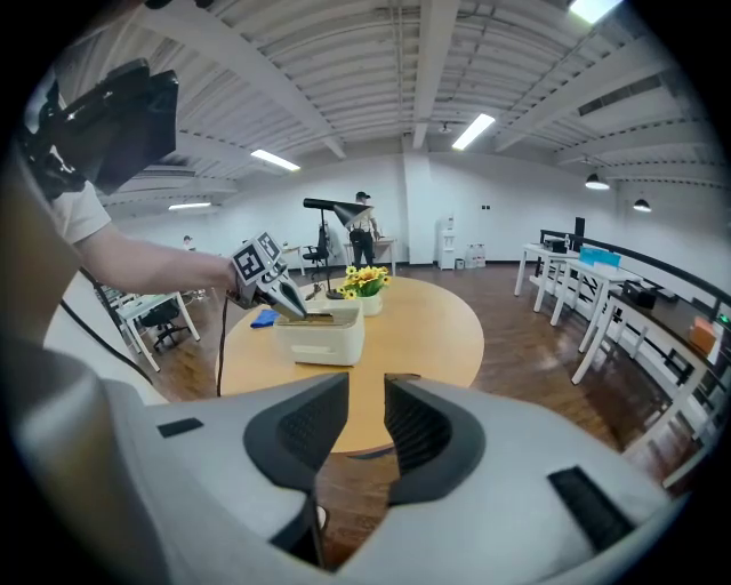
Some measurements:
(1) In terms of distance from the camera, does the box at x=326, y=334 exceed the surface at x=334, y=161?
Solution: nope
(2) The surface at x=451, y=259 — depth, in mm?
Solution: 3506
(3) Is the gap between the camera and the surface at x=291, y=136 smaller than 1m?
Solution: nope
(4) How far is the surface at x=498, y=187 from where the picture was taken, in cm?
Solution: 294.6
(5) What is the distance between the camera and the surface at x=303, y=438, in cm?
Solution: 6.2
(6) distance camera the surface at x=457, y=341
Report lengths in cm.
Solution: 45.5
